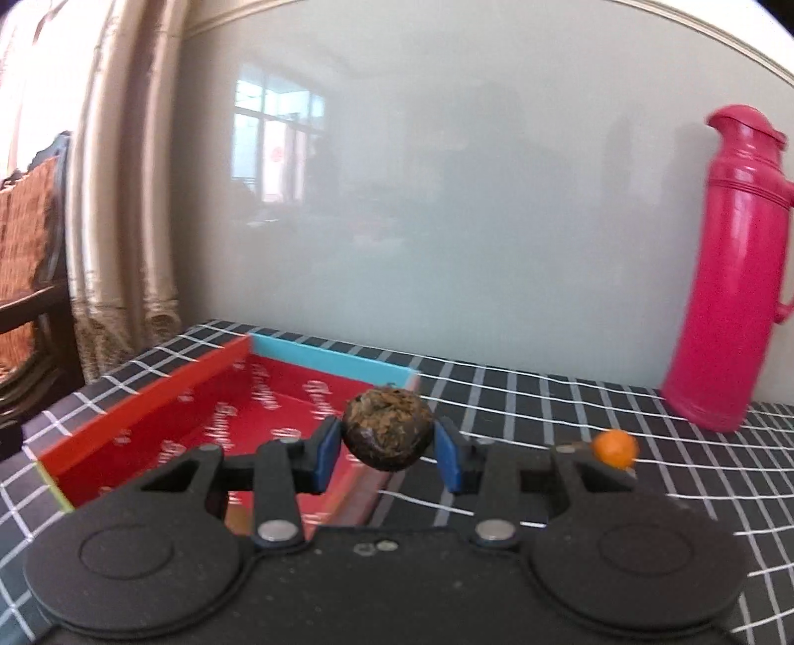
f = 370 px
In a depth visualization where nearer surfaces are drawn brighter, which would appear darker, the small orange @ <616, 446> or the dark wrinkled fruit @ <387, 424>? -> the small orange
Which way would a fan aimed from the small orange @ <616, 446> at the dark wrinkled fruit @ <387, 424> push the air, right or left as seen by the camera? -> left
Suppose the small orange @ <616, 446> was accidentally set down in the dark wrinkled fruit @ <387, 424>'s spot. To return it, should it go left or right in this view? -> right
